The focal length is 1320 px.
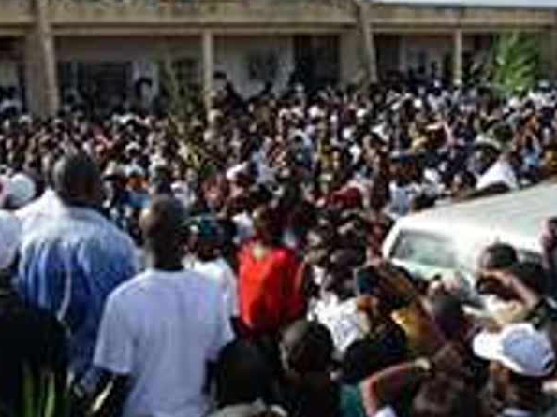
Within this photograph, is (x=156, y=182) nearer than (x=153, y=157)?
Yes

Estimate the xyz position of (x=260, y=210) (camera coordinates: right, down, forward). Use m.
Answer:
(-0.08, 0.01, 5.87)

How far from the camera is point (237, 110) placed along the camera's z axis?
19775 mm

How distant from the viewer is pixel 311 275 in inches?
231

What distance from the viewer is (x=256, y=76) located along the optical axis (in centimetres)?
3126

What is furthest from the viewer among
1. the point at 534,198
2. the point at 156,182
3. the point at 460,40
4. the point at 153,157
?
the point at 460,40

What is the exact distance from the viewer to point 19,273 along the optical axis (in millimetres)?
4395

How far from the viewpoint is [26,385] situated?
376 centimetres

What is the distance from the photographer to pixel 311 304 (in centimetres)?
589

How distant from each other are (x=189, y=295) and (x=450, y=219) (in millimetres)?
2577

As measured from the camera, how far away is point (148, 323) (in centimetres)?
395

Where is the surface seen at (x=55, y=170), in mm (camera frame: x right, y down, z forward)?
(-785, -134, 4630)

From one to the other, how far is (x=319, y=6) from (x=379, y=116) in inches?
489

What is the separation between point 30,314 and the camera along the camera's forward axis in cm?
402

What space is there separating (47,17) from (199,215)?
603 inches

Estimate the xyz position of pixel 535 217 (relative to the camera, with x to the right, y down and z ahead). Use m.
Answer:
(1.21, 0.04, 6.21)

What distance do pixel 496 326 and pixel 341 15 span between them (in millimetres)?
26374

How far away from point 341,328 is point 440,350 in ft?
2.31

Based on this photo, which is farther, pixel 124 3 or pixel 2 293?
pixel 124 3

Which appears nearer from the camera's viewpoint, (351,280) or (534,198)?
(351,280)

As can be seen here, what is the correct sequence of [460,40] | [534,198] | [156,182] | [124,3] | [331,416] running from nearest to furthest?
[331,416]
[534,198]
[156,182]
[124,3]
[460,40]

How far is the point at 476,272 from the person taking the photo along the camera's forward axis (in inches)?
231

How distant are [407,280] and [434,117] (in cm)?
1194
